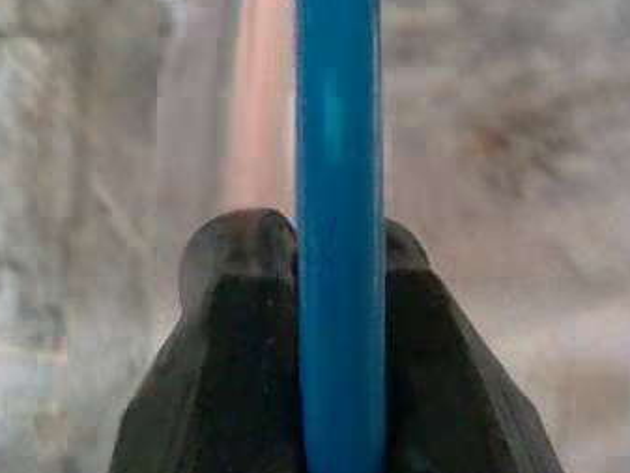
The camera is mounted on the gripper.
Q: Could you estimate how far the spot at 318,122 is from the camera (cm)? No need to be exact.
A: Estimated at 6 centimeters.
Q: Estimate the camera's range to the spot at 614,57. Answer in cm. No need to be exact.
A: Its depth is about 114 centimeters.
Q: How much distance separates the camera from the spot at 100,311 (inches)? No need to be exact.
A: Looks like 32 inches.
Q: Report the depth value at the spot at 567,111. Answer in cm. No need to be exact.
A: Close to 107 centimeters.
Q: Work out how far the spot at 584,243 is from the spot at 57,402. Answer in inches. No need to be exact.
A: They're about 26 inches apart.
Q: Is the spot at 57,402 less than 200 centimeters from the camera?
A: Yes
